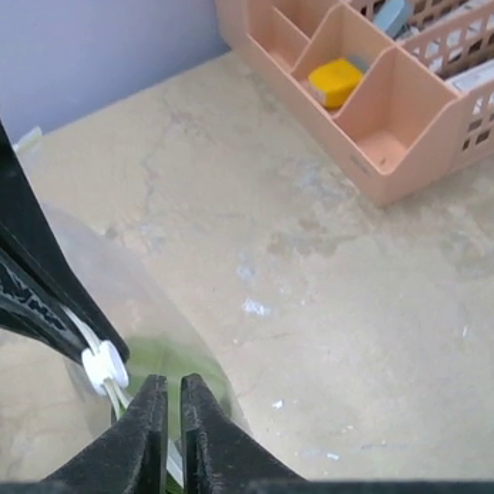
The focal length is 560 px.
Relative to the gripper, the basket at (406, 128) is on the right.
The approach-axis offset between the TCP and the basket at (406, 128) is 36.9 cm.
